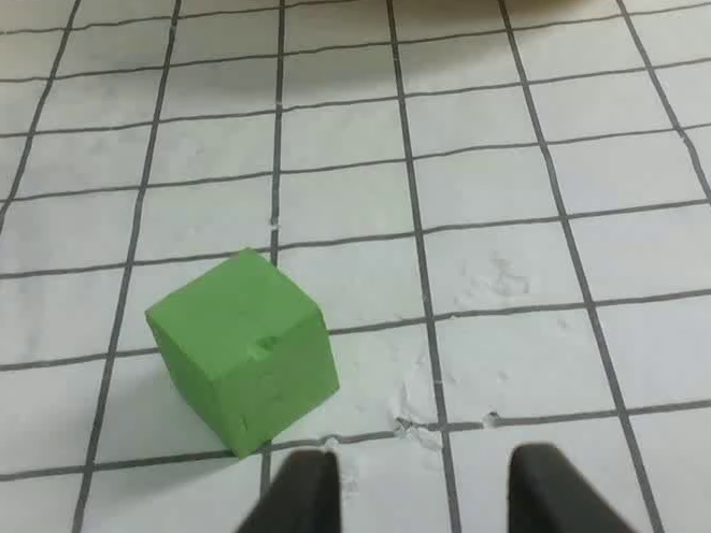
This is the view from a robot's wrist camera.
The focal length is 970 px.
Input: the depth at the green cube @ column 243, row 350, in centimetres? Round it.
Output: 23 centimetres.
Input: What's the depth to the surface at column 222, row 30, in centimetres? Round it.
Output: 41 centimetres.
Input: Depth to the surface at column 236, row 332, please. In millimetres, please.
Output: 235 millimetres.
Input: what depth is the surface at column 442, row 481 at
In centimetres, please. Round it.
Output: 24 centimetres.
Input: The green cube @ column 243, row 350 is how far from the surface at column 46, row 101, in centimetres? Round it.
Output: 20 centimetres.
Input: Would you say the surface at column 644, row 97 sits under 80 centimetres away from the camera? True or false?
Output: True.
